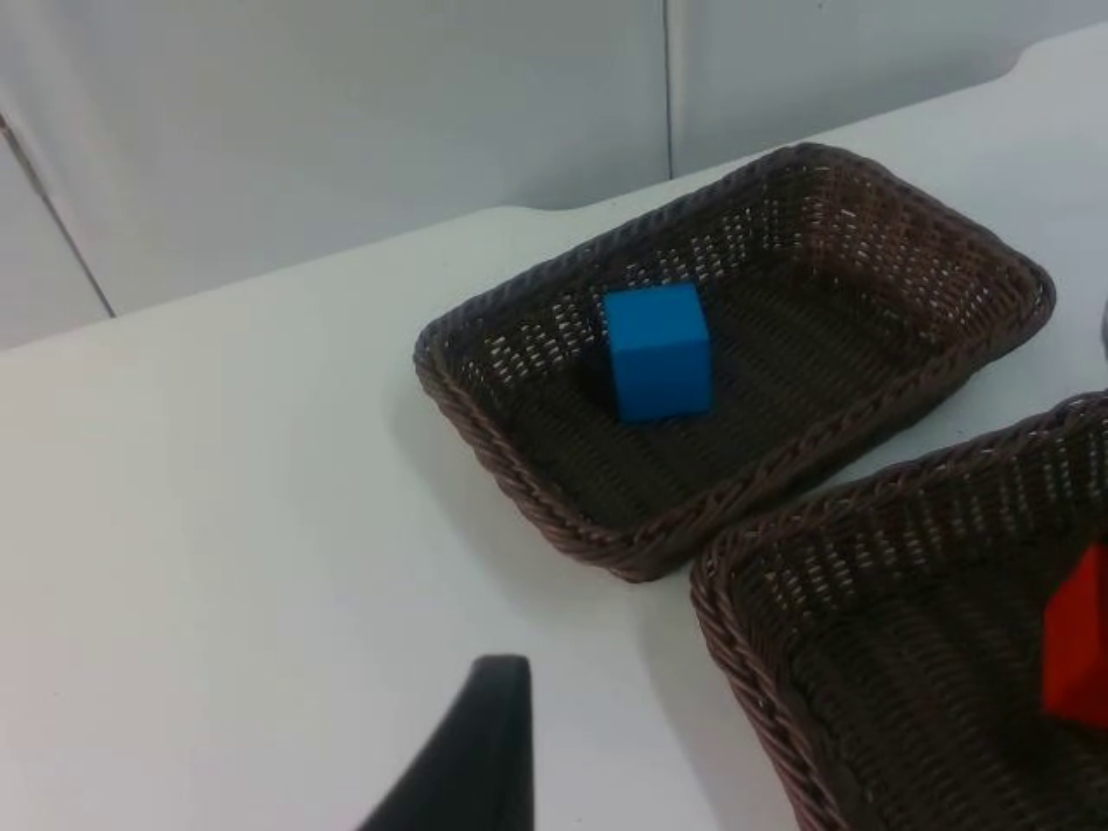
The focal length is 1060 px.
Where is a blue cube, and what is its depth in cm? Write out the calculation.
Location: (658, 352)
Edge pixels: (652, 287), (668, 417)
Apparent span = √((668 - 652)² + (417 - 287)²) = 131 px
Real span ≈ 6.9 cm
Depth = focal length · real span / apparent span = 1060 · 6.9 / 131 = 55.8 cm
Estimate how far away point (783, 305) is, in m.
0.615
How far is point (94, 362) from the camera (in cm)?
66.9
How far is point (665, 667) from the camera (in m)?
0.486
